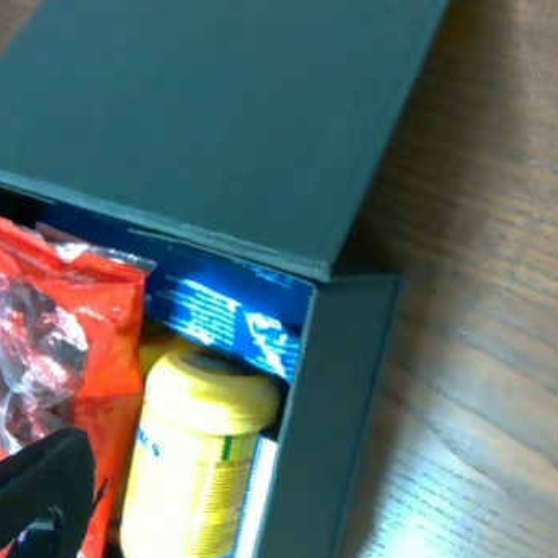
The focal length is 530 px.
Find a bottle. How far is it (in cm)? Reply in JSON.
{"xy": [211, 401], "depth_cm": 20.8}
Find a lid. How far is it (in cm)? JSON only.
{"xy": [186, 109], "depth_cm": 19.5}
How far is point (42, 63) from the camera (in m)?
0.230
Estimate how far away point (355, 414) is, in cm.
21.9
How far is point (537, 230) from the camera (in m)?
0.206
